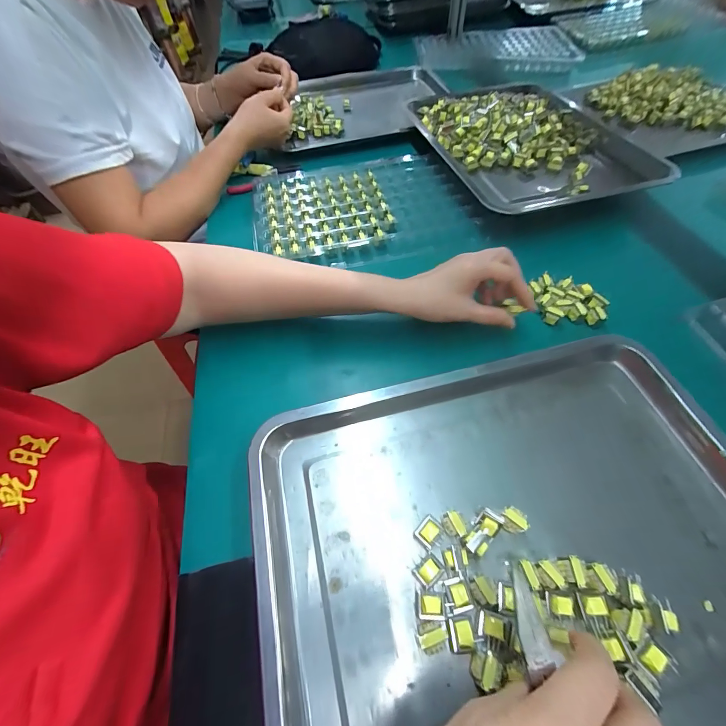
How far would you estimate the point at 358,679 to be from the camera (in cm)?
22.2

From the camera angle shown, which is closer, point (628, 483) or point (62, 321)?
point (62, 321)

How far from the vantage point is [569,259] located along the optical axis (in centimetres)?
41.8

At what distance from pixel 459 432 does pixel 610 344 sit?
174 mm

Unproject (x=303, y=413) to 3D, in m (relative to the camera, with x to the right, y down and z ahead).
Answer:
(-0.054, 0.045, 0.304)

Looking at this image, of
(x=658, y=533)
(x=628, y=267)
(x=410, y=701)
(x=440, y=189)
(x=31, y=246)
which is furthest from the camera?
(x=440, y=189)

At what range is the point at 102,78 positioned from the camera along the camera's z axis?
41.4 centimetres

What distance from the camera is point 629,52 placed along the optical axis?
2.471 feet

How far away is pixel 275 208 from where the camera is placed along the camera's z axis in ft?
1.57

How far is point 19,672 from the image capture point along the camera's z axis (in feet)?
0.54

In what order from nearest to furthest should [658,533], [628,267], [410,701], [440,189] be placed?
1. [410,701]
2. [658,533]
3. [628,267]
4. [440,189]

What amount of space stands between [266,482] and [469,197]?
0.44 metres

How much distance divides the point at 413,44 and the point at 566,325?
2.760 ft

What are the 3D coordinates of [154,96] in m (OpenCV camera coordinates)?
(-0.303, -0.388, 0.488)

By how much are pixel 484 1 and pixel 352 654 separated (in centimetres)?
136.5

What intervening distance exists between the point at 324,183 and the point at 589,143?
0.41 meters

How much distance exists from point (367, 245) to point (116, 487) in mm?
360

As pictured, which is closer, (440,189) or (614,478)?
(614,478)

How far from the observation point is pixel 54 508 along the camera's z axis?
0.19m

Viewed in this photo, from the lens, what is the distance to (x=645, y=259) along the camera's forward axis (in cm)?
39.1

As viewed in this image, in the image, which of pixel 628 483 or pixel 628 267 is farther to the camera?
pixel 628 267

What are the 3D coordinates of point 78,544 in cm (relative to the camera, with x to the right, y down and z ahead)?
(-16.6, 10.7, 19.7)

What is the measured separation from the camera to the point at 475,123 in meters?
0.52
